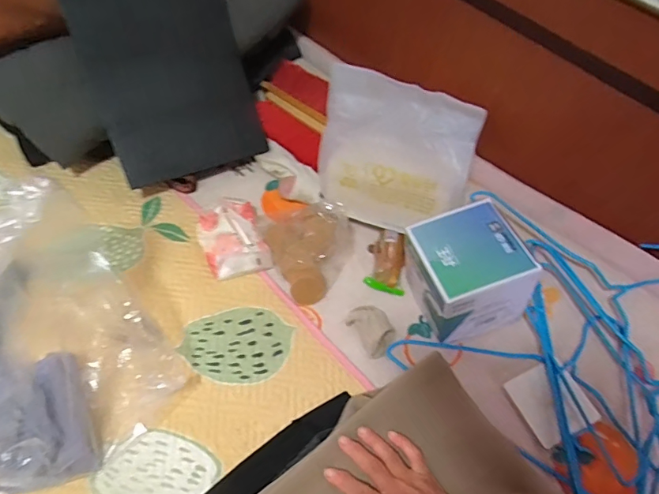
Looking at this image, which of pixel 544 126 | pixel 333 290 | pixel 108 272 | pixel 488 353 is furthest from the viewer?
pixel 544 126

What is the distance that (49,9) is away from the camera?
0.678 m

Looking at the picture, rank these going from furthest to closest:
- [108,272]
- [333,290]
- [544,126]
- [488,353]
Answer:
[544,126], [333,290], [488,353], [108,272]

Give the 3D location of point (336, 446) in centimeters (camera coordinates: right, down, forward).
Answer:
(0.7, 22.1, 50.1)

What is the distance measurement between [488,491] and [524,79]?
59.9 cm

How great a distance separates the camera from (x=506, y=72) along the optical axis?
0.735 metres

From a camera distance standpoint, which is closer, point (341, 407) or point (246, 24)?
point (341, 407)

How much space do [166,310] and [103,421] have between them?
6.48 inches

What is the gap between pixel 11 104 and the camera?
27.38 inches

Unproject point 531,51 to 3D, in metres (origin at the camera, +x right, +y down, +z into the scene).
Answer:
(0.299, -0.290, 0.671)

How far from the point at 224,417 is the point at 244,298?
176mm

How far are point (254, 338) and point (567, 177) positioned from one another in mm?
642

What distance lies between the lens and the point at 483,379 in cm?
62.1

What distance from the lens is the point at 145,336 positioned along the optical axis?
543 mm

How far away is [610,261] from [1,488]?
84.9 cm

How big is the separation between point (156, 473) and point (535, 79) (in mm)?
767

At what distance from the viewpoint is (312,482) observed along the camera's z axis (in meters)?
0.474

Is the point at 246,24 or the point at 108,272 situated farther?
the point at 246,24

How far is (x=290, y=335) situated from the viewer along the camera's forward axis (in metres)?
0.647

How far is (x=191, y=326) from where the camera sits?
2.112ft

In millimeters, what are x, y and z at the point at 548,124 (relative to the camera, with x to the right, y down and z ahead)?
(382, -214, 788)

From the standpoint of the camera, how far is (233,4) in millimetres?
822

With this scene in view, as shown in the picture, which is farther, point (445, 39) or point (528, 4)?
point (445, 39)
